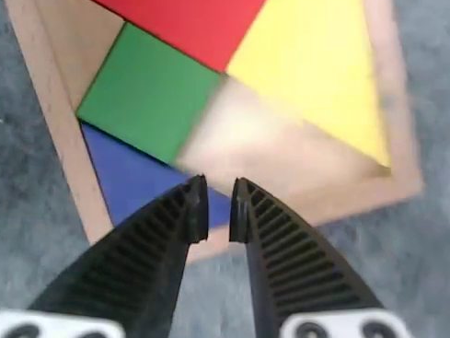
The depth of the green square at (147, 92) is 137 millimetres.
The width of the green square at (147, 92) is 35 millimetres.
The camera sees the yellow triangle at (312, 41) at a depth of 140 millimetres.
